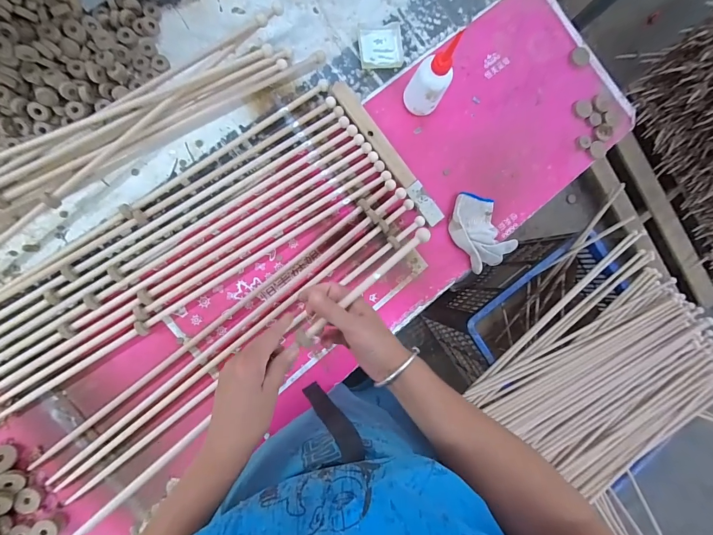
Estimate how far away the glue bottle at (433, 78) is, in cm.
53.8
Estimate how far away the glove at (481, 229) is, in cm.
60.6
